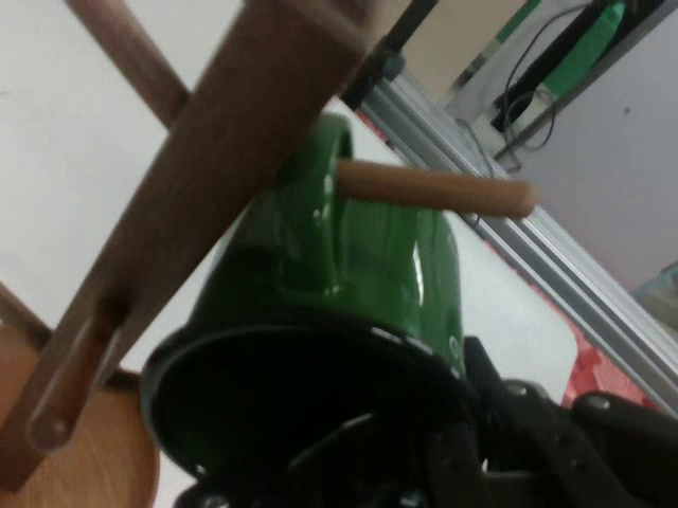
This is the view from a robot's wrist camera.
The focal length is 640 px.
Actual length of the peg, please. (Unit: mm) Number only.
42
